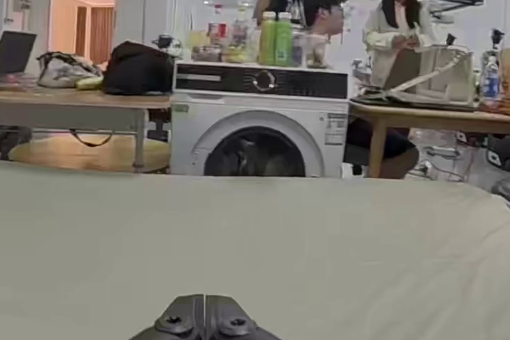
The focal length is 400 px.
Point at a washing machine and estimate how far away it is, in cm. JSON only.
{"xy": [238, 120], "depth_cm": 130.6}
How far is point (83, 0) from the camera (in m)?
6.517
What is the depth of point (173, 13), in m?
6.551
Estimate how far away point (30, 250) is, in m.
0.539
